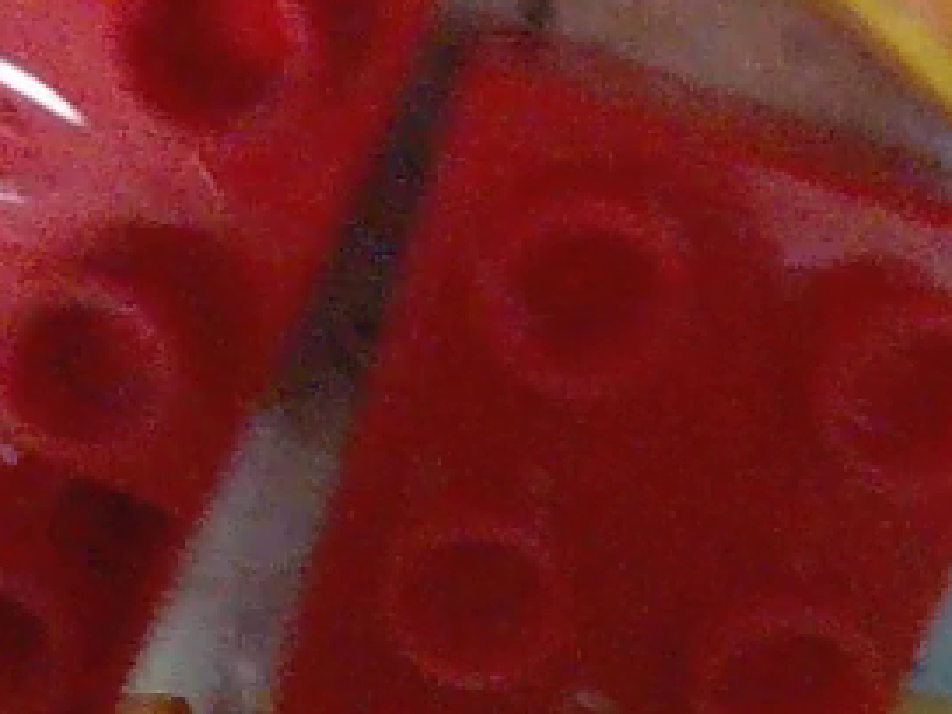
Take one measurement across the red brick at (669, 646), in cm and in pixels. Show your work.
Actual size ≈ 2.9 cm
Opposite edges: (320, 539), (886, 713)
Apparent size = √((886 − 320)² + (713 − 539)²) = 592 px
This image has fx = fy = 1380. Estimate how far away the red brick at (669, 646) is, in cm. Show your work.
Depth = focal length × actual size / apparent size = 1380 × 2.9 / 592 = 6.8 cm
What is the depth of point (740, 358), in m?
0.06
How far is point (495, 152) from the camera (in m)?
0.06
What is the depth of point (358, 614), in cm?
6.8
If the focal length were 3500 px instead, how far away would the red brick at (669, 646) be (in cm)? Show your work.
Depth = focal length × actual size / apparent size = 3500 × 2.9 / 592 = 17.1 cm
